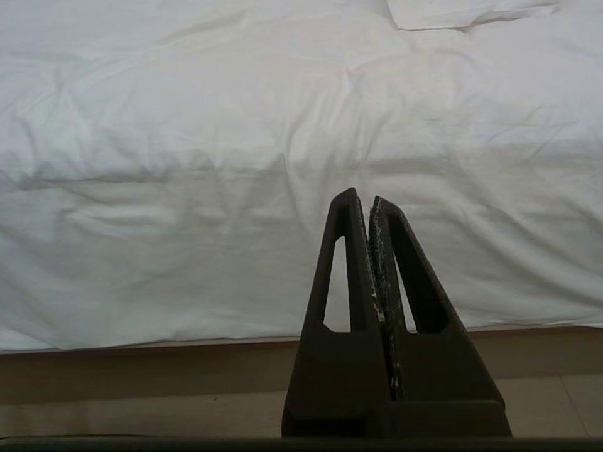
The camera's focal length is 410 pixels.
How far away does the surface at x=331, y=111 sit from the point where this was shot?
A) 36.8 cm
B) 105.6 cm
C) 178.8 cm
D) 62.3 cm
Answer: A
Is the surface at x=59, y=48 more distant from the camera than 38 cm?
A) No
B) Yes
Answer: B
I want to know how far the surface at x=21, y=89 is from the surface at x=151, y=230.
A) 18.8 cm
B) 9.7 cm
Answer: A
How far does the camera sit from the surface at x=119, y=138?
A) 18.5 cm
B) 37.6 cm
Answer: B
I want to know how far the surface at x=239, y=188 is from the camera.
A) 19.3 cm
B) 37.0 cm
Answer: B
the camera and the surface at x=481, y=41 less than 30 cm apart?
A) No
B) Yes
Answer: A
